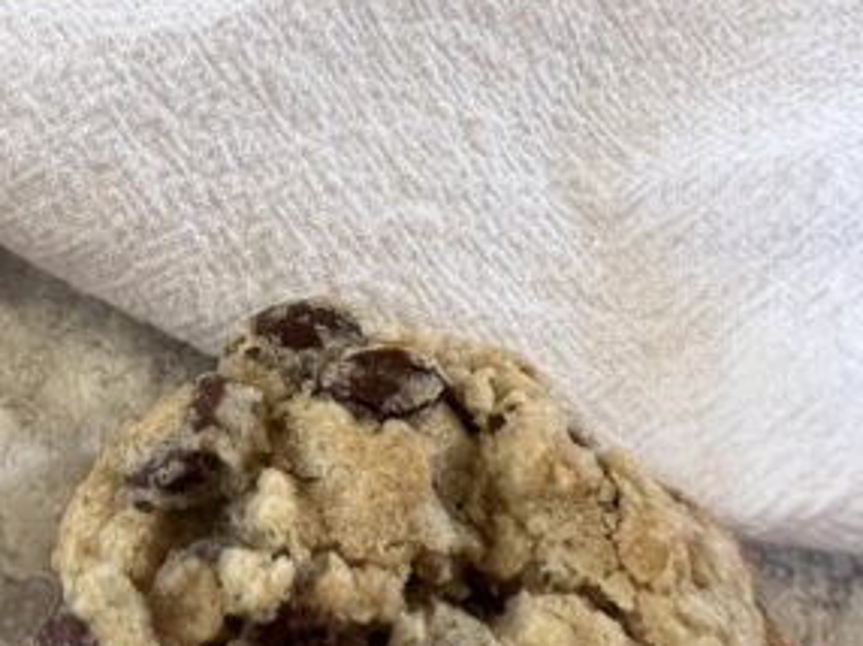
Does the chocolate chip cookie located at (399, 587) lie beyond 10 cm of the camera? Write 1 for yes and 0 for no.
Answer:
1
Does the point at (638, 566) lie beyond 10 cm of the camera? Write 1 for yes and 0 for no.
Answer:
1
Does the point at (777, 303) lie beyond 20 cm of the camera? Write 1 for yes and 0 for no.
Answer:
1
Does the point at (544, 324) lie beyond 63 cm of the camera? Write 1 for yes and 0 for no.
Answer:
0
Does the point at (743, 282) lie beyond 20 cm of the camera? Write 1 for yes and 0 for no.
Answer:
1
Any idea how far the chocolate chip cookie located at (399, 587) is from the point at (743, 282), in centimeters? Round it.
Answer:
8 cm
